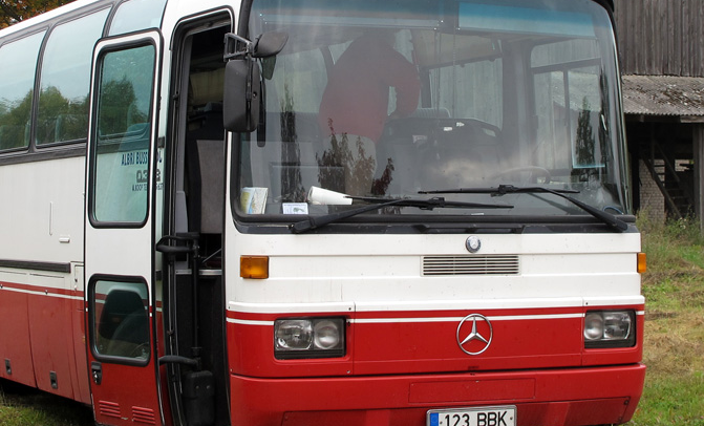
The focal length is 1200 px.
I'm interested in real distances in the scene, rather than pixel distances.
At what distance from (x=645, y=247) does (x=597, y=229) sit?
16.7 m

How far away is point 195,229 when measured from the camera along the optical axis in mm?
7131

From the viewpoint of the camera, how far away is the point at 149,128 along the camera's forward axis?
731 centimetres

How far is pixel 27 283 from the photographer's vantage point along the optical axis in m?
9.14

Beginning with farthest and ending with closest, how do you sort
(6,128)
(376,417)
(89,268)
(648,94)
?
(648,94)
(6,128)
(89,268)
(376,417)

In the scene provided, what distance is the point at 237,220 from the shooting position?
6287mm

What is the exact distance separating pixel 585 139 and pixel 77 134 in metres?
3.58

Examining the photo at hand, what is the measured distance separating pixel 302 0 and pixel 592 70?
1.82 meters

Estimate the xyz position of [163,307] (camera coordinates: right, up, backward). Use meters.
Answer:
(-1.11, -0.56, -7.04)

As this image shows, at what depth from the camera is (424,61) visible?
6.67m

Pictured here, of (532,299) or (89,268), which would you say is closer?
(532,299)

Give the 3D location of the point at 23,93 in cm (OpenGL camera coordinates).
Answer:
(-263, 95, -954)

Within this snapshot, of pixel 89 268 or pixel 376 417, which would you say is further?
pixel 89 268

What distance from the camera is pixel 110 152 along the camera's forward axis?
7854 millimetres

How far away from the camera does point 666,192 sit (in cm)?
2999

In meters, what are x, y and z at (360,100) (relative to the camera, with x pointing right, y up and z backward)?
(0.05, 0.61, -6.52)

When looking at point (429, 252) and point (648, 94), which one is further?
point (648, 94)

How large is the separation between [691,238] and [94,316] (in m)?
20.6

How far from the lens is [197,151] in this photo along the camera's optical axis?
717cm

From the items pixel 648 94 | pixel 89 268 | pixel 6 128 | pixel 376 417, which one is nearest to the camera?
pixel 376 417

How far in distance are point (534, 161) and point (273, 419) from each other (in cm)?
207

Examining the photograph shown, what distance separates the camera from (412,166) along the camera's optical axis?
21.4 ft

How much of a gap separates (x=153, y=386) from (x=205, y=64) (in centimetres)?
198
